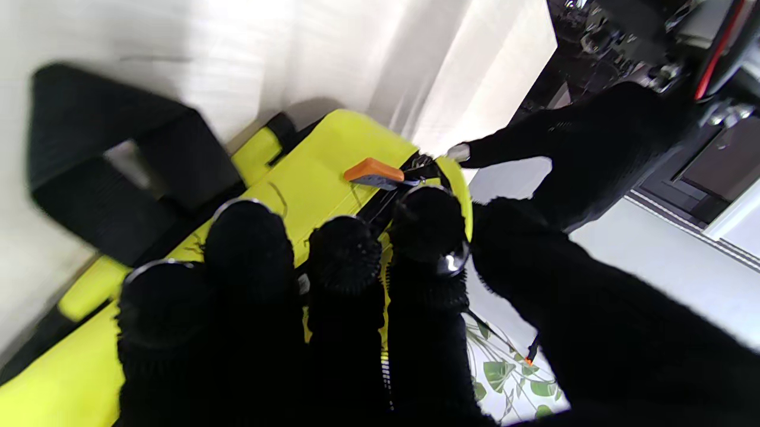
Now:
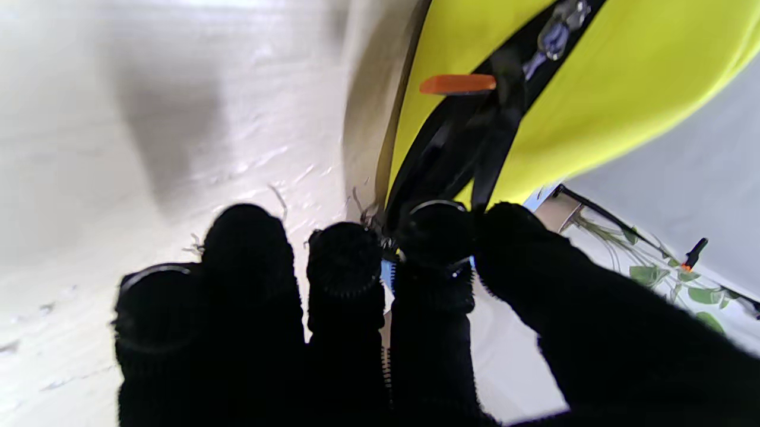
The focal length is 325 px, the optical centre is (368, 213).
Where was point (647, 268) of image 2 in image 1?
[497, 364]
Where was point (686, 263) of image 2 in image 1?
[528, 357]
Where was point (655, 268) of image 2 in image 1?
[504, 363]
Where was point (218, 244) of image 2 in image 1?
on the gripper
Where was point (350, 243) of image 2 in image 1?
on the gripper
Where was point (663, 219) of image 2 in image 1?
[509, 314]
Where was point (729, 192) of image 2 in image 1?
hidden
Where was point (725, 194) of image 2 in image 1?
hidden
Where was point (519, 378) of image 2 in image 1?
out of view
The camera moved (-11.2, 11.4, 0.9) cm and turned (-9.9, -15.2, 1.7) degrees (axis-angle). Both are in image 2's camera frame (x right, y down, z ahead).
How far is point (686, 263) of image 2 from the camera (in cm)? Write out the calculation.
Same point in image 1: (528, 357)
Lens distortion: small
With the camera's turn undone = (528, 357) rotated by (9.9, 15.2, -1.7) degrees = (643, 307)
Disparity in y = 307 - 263 = 44 px
Pixels from centre = 307 - 213 = 94 px
Depth = (focal length * move down - pixels from centre * move ahead) / disparity = (325 * 11.4 - 94 * 0.9) / 44 = (3705 - 84.6) / 44 = 3620.4 / 44 = 82.3 cm
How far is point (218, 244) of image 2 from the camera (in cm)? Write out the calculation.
Same point in image 1: it moves with the camera, so can't triangulate
Depth by eye: about 7.0 cm
